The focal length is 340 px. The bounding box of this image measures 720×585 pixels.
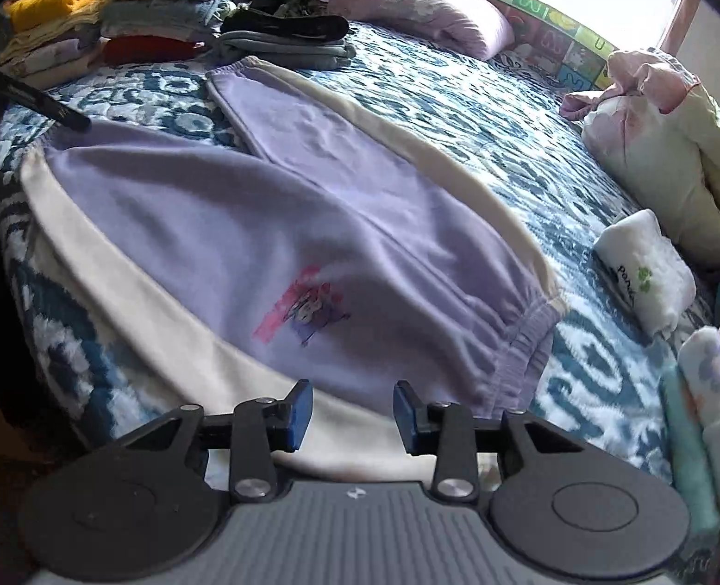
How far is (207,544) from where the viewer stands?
0.127ft

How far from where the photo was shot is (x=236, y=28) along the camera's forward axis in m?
0.43

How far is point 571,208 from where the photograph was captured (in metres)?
0.44

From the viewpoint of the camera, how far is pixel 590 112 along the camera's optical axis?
0.77 metres

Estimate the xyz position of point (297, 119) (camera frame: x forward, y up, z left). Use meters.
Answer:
(0.363, 0.203, 0.072)

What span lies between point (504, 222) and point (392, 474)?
0.23 metres

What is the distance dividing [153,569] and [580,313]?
367 mm

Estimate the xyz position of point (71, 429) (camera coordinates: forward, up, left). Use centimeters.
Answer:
(14.7, -8.4, 18.2)

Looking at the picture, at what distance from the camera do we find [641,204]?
2.029ft

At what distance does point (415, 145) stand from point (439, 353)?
0.844ft

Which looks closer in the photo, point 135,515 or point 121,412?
point 135,515

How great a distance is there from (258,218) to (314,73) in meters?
0.39

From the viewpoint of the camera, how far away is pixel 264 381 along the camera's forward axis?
0.18 metres

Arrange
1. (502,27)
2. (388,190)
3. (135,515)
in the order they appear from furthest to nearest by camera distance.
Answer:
(502,27), (388,190), (135,515)

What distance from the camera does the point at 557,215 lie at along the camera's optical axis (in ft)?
1.35

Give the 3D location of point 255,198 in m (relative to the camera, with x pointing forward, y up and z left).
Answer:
(0.255, 0.074, 0.082)

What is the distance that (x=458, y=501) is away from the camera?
5.3 cm

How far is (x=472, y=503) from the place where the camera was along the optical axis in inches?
2.06

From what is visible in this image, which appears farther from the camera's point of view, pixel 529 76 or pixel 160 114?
pixel 529 76

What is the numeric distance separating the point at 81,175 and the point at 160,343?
0.738 feet

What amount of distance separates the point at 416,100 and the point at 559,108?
0.92 m

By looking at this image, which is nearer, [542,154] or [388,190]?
[388,190]

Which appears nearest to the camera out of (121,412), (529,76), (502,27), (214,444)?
(214,444)
